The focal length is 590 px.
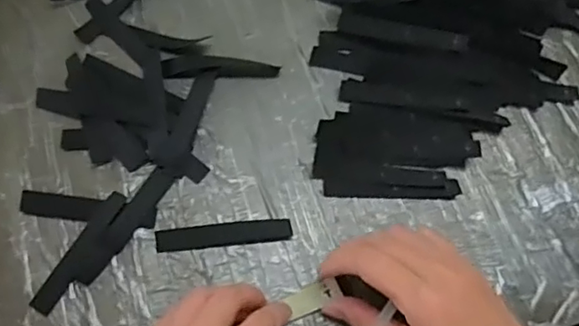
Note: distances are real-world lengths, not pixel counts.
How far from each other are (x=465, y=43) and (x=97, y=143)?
28.0 cm

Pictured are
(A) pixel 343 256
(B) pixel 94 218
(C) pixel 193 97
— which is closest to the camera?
(A) pixel 343 256

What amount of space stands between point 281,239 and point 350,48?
15.6 cm

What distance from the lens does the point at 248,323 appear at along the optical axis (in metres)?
0.33

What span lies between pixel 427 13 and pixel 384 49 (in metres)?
0.04

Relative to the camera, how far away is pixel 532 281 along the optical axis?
0.41 metres

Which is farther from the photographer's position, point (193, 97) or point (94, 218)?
point (193, 97)

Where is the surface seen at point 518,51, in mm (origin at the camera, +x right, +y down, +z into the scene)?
(168, -84, 464)

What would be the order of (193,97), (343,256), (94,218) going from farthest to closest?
(193,97) > (94,218) > (343,256)

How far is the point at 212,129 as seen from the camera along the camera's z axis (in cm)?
43.1

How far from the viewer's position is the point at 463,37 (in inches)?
17.76

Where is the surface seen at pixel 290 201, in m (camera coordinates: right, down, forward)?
(-0.001, 0.026, 0.416)

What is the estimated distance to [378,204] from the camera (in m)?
0.42

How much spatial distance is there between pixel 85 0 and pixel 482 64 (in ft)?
1.01

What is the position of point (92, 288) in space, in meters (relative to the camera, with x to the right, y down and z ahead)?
(-0.131, 0.083, 0.381)

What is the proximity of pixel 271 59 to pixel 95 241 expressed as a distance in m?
0.19

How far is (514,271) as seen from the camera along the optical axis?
41.3 cm

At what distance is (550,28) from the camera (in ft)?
1.59

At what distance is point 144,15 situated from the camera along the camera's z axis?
1.507 ft

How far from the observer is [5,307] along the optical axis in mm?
371

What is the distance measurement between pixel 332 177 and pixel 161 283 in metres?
0.14

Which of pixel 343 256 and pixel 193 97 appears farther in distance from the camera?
pixel 193 97
